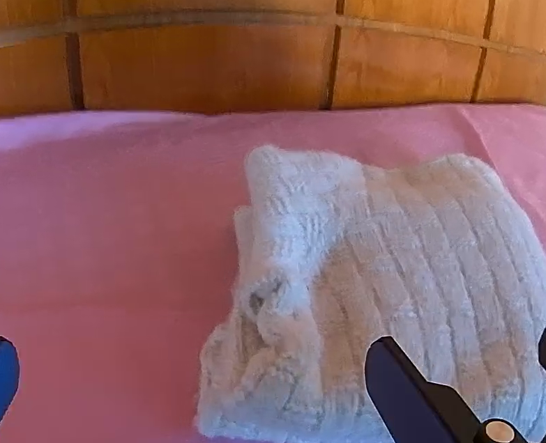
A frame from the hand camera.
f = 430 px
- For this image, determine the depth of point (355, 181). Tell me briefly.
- The depth of point (355, 181) is 30.0 cm.
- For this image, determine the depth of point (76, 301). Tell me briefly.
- The depth of point (76, 301) is 26.8 cm.
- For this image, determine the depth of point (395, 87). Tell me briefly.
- The depth of point (395, 87) is 72.6 cm.
